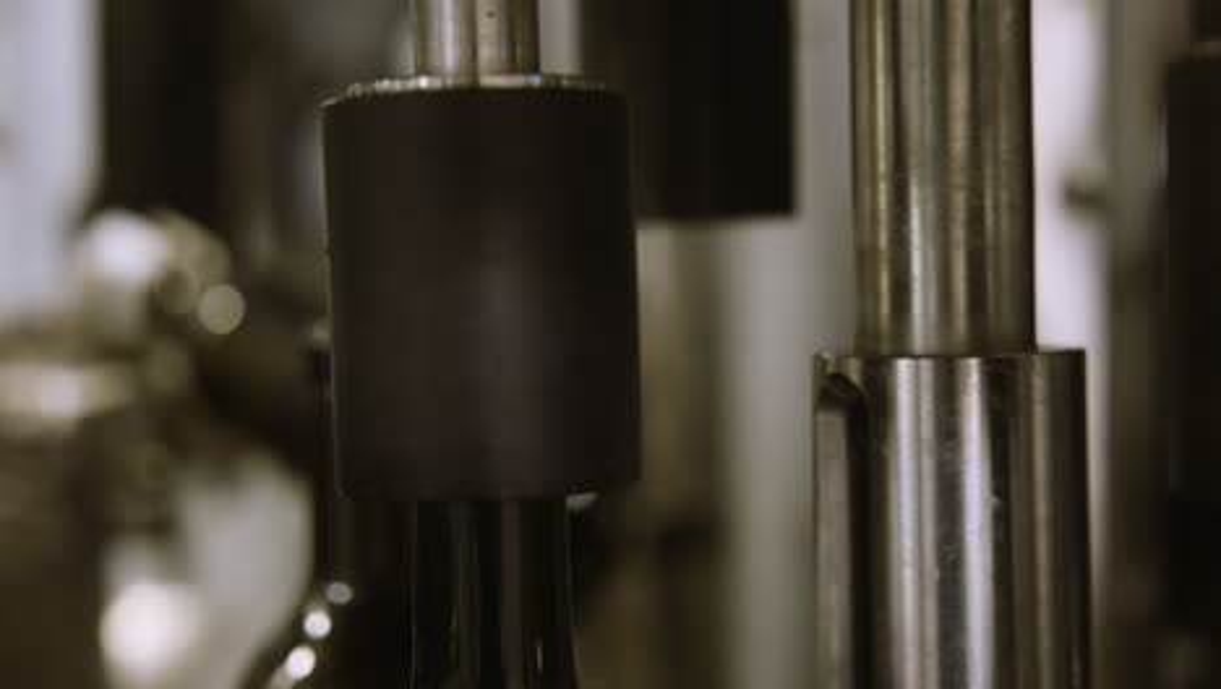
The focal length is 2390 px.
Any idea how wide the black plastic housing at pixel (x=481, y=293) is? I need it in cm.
5.5 centimeters.
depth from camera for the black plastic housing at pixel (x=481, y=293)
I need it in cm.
44.4 centimeters.
